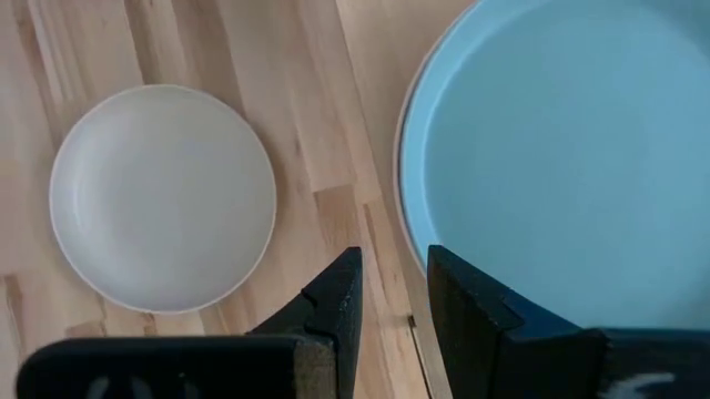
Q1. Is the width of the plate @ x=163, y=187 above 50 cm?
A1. nope

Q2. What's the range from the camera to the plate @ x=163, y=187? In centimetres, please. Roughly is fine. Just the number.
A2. 33

